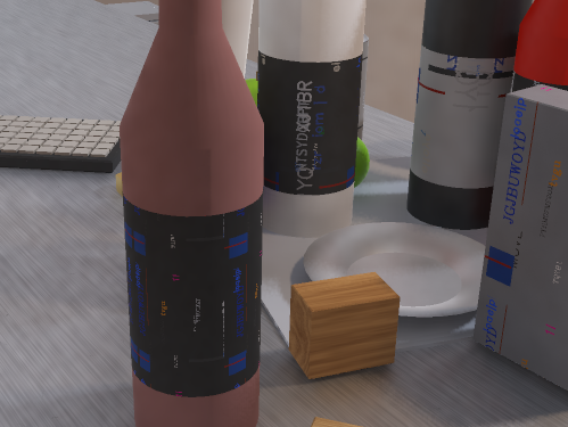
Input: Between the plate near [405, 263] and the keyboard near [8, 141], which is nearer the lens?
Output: The plate
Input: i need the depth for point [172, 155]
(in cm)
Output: 42.8 cm
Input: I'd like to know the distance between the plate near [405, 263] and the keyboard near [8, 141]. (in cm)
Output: 46.5 cm
